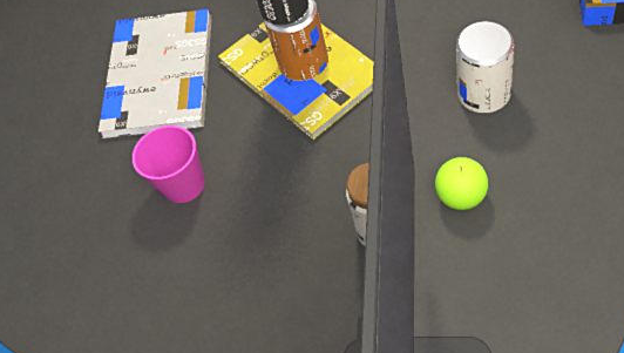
The distance separating the cup @ (168,158) and the surface at (192,34) is roughly 9.2 inches.
In camera coordinates, the book @ (157,74) has a depth of 45.7 inches.
The surface at (569,72) has a depth from the camera of 41.5 inches.
Looking through the camera, the cup @ (168,158) is about 41.7 inches away.
The surface at (126,127) lies at roughly 44.0 inches from the camera.
The distance between the lens and the surface at (113,140) is 44.5 inches.
Seen from the camera, the surface at (321,41) lies at a depth of 42.2 inches.
